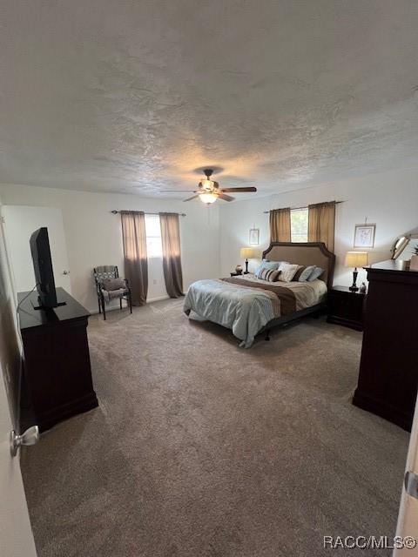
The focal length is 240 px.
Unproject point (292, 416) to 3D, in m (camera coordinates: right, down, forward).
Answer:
(0.71, 1.18, 2.04)

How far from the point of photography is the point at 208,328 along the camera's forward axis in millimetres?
4004

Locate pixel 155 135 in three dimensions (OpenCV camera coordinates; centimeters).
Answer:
(-50, -133, 221)

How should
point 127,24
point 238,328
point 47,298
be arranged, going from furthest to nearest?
1. point 238,328
2. point 47,298
3. point 127,24

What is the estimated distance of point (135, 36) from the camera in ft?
3.77

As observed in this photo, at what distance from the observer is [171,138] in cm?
229

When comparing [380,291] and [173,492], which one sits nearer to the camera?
[173,492]

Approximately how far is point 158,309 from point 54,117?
382cm

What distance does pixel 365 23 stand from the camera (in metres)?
1.10

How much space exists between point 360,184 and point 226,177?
230cm

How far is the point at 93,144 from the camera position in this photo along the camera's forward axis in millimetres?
2406

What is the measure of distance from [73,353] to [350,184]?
4.79m

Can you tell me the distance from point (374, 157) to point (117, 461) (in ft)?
13.8

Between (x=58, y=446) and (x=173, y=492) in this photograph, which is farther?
(x=58, y=446)

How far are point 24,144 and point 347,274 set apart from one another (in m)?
4.95

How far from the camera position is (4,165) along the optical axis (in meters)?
2.97

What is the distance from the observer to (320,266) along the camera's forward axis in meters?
4.55

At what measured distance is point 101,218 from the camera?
4934 millimetres

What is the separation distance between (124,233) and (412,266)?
16.0ft

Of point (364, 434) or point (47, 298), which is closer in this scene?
point (364, 434)

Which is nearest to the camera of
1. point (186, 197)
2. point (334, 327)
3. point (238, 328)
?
point (238, 328)

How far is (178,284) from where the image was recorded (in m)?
6.13

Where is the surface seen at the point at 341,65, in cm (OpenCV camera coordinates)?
(76, -123, 137)
